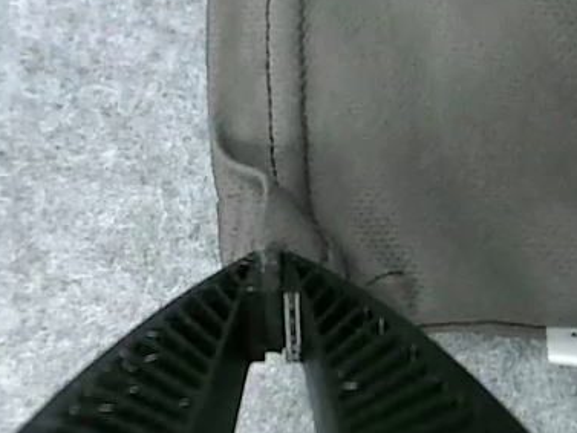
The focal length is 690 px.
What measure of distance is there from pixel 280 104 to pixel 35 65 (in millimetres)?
52

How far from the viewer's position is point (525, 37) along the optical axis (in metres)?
0.128

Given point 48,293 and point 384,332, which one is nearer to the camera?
point 384,332

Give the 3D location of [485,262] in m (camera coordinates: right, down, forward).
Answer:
(0.039, 0.009, 0.138)

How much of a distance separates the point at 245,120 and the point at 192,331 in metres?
0.047

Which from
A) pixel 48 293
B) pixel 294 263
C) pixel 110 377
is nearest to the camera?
pixel 110 377

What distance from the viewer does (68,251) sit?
149 mm

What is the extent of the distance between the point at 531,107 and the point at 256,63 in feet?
0.176

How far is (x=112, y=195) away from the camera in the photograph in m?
0.146

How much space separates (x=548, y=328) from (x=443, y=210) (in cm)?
3.2

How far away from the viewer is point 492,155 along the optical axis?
0.134 metres

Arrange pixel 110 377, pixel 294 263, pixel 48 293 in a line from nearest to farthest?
pixel 110 377 < pixel 294 263 < pixel 48 293

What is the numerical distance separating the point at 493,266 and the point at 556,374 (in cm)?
3.0

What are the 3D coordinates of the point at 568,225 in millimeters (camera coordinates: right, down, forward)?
(54, 2, 135)

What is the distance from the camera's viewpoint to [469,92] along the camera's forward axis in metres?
0.132

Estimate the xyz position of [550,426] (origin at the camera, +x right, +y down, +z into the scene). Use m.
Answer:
(0.055, 0.044, 0.151)

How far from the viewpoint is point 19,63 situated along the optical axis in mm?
143

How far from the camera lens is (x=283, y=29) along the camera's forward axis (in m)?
0.132

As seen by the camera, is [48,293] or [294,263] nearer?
[294,263]

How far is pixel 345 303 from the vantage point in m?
0.111

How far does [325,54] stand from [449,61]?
24 millimetres

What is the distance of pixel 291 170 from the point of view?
0.448ft

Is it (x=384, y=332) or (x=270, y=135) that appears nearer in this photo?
(x=384, y=332)
